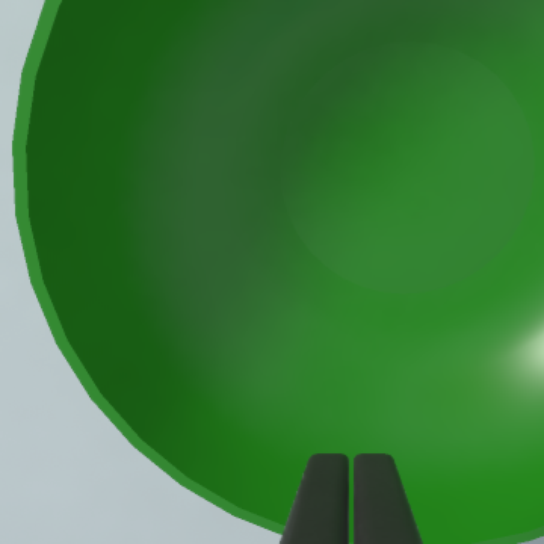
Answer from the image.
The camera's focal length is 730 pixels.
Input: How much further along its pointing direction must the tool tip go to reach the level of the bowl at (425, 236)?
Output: Roughly 11.0 cm
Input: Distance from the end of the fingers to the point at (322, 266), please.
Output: Roughly 11.0 cm
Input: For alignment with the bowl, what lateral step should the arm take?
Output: Right by 2.2 cm
